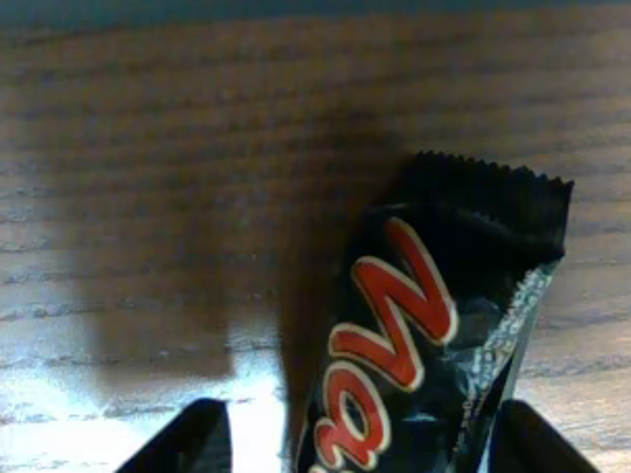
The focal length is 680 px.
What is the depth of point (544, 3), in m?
0.10
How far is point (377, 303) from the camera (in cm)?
8.5
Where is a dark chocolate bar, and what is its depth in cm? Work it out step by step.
Position in the image: (455, 251)
Edges: (328, 343), (496, 404)
Span in pixels = √((496 − 328)² + (404 − 343)²) = 179 px
Real span ≈ 2.3 cm
Distance = focal length × real span ÷ span in pixels = 680 × 2.3 ÷ 179 = 8.7 cm
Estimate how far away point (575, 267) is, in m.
0.11
